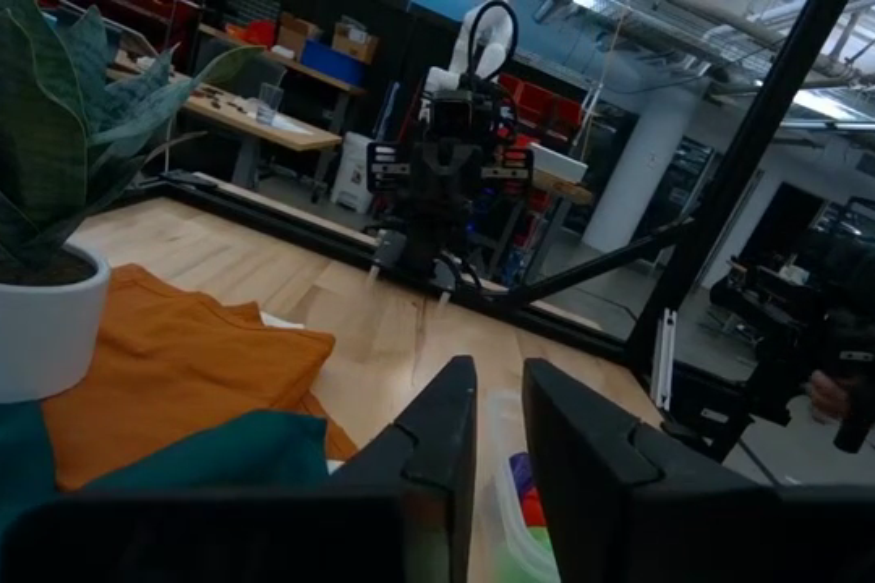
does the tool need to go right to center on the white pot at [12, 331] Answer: Nope.
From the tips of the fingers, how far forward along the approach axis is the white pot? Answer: 17.0 centimeters.
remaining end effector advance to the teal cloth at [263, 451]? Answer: 16.9 centimeters.
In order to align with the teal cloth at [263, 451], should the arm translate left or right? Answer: Left.
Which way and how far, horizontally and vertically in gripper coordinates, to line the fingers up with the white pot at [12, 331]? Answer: Left 25.8 centimeters, then down 6.2 centimeters.
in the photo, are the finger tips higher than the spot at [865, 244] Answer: Nope.
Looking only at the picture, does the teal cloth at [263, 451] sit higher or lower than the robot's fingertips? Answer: Lower.
